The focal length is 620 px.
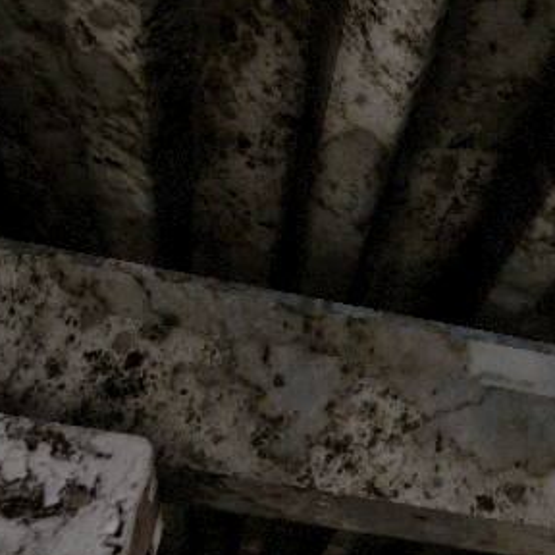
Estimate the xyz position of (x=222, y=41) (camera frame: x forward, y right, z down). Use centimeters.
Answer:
(139, -11, -51)

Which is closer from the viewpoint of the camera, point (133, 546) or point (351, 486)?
point (133, 546)

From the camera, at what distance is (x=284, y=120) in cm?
152

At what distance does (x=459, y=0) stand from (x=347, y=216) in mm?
527

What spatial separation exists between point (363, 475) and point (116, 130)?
96cm

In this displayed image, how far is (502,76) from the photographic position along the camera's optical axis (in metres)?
1.32

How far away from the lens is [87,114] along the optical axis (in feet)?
4.60

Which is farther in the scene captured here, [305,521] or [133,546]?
[305,521]

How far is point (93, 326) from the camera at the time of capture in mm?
1494

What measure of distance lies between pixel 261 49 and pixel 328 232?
0.45 meters

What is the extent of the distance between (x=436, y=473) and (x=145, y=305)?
0.80 m

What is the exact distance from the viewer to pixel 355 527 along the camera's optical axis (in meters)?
1.57

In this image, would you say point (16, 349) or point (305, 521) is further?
point (305, 521)

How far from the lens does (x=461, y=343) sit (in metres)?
1.47

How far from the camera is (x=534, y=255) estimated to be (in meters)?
1.49

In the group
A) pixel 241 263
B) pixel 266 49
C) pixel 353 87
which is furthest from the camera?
pixel 241 263

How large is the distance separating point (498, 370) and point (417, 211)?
0.49 meters

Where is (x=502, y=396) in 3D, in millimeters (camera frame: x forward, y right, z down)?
(1476, 563, 297)

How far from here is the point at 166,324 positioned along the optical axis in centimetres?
150

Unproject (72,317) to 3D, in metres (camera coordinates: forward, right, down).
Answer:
(1.50, -0.47, 0.10)

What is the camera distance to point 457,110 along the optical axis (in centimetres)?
141

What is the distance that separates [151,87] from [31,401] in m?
0.74

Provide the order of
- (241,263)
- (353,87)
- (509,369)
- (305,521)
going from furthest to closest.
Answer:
(241,263) → (305,521) → (509,369) → (353,87)
